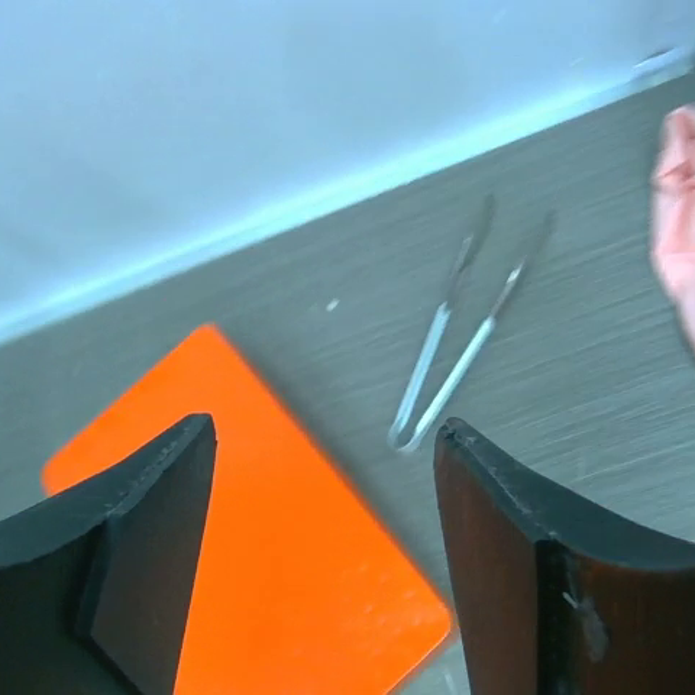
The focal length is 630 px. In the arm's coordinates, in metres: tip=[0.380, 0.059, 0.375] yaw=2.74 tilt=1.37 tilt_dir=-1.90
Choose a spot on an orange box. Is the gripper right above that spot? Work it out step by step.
Orange box: pixel (320, 616)
Going straight down, the gripper lands at: (483, 598)
Gap right in the image ≈ -0.102 m
Gap up in the image ≈ -0.014 m
Image right, in the arm's axes = (cos(yaw), sin(yaw)) = (cos(2.74), sin(2.74)) = (-0.920, 0.391)
Image up, in the arm's axes = (-sin(yaw), cos(yaw)) = (-0.391, -0.920)
Move = gap right × image right + gap up × image up = -0.102 × (-0.920, 0.391) + (-0.014) × (-0.391, -0.920) = (0.099, -0.027) m
Target = tip + move = (0.380, 0.059) + (0.099, -0.027) = (0.479, 0.032) m
Length of the move = √(0.099² + (-0.027)²) = 0.103 m
Lined up (within 0.02 m)? 0.103 ≥ 0.02, so no
